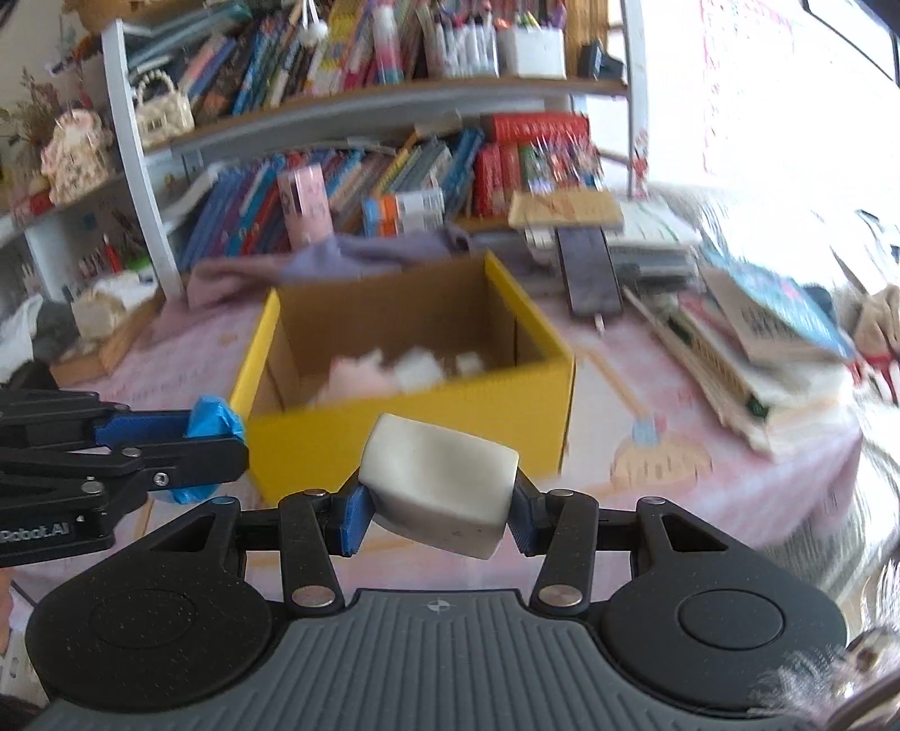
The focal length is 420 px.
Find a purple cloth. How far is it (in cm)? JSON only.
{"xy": [360, 256], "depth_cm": 67.9}
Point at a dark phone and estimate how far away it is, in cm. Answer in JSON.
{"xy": [588, 270], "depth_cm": 54.6}
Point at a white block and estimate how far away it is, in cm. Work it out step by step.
Location: (439, 483)
Opposite edges: (360, 465), (509, 507)
Size in the image = sqrt((509 - 360)^2 + (507 - 465)^2) = 155 px
Actual size ≈ 4.7 cm
Distance = focal length * actual size / size in the image = 420 * 4.7 / 155 = 12.7 cm
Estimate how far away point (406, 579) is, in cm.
28.2
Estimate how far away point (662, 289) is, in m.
0.544
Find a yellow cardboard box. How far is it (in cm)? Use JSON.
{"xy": [319, 445], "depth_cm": 27.4}
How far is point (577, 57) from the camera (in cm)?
59.0
